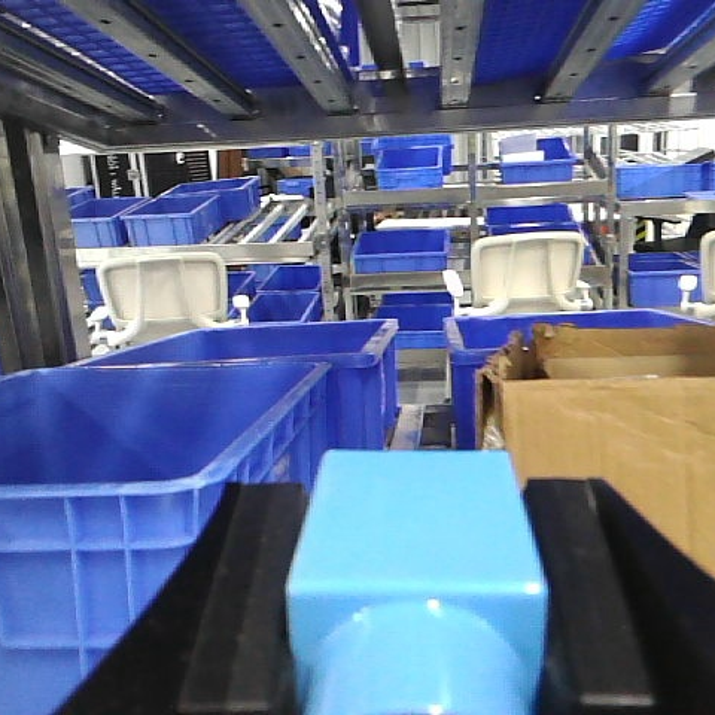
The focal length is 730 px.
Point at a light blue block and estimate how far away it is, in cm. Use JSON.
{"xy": [419, 589], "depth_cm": 8.5}
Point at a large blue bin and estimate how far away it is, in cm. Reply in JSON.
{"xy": [64, 520], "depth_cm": 33.4}
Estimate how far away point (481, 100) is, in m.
1.036
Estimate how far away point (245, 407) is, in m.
0.748
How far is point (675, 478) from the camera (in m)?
0.423
